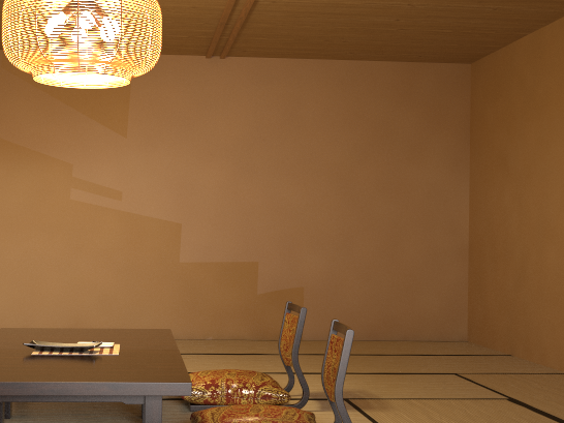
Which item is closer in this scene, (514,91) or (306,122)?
(514,91)

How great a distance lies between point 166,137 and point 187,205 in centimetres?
63

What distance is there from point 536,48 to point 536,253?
1.55m

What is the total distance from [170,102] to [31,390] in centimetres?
496

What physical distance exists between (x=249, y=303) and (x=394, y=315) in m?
1.31

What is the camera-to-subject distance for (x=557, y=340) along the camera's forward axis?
263 inches

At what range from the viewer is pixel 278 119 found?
8170mm

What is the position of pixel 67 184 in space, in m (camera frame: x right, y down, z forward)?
(-1.86, -0.23, 7.86)

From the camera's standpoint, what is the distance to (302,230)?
8.18m

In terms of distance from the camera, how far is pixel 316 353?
7.26m

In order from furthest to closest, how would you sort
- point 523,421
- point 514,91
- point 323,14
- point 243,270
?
point 243,270
point 514,91
point 323,14
point 523,421

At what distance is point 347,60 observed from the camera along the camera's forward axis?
8286mm

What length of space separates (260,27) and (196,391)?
3.28 m

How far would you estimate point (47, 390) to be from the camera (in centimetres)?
335

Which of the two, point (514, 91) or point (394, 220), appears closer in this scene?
point (514, 91)

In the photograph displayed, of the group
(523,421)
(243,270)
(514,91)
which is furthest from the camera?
(243,270)

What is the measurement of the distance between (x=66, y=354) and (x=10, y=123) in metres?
4.15

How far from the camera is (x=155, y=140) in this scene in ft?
26.2

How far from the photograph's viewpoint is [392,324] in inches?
326

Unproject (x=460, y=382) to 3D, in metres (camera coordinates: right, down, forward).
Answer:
(1.14, 1.09, 5.97)

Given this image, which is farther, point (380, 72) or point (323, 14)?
point (380, 72)

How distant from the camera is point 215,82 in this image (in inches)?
319

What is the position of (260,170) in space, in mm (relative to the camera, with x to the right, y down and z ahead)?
(-191, -365, 8138)
